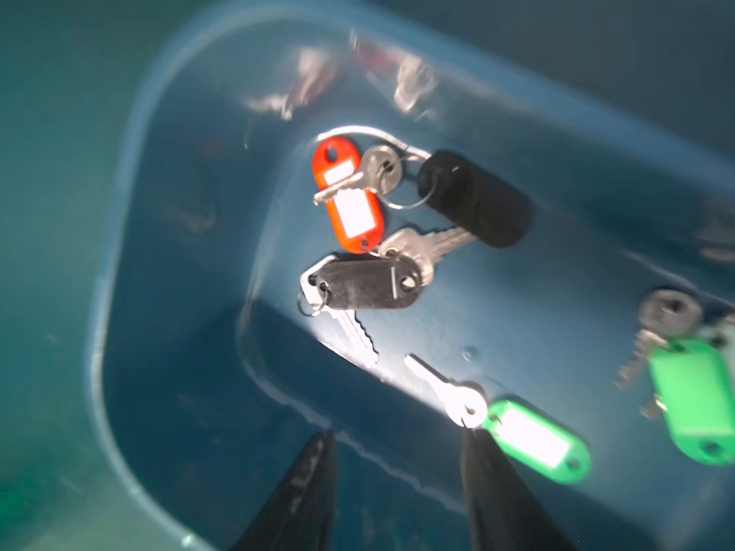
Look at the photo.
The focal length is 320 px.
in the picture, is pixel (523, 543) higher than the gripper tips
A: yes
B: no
B
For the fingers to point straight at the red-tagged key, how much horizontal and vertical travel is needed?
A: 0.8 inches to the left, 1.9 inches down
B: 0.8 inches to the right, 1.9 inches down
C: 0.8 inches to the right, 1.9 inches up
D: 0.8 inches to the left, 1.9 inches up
D
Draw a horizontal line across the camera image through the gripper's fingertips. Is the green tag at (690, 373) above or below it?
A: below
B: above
B
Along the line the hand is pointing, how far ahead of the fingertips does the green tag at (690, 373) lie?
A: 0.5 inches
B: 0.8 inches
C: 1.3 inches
C
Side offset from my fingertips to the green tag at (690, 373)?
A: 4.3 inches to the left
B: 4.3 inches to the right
B
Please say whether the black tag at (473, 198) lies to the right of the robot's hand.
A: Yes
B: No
A
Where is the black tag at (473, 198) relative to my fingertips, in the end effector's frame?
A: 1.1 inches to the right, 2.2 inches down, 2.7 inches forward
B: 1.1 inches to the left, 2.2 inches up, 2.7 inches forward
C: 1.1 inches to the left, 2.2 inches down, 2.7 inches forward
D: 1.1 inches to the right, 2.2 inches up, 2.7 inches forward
D
